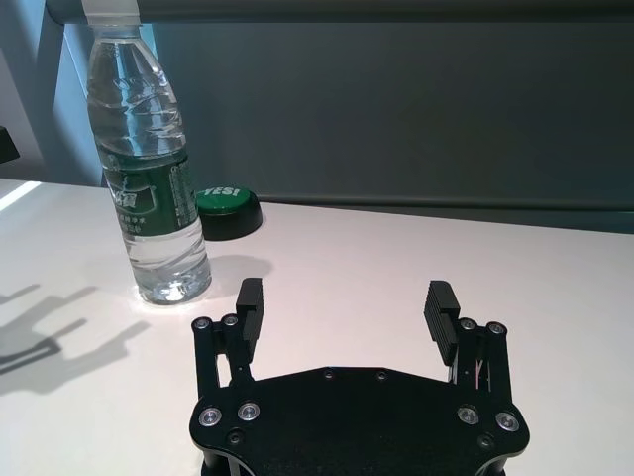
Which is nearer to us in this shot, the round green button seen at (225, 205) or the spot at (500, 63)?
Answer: round green button seen at (225, 205)
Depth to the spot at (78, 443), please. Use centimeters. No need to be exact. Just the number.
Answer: 22
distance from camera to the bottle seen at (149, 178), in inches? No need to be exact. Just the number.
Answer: 11
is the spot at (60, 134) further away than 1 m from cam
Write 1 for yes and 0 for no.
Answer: 0
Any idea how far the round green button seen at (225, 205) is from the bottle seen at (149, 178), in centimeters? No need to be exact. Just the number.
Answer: 15
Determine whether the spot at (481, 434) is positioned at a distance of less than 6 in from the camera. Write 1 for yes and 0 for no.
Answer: 1
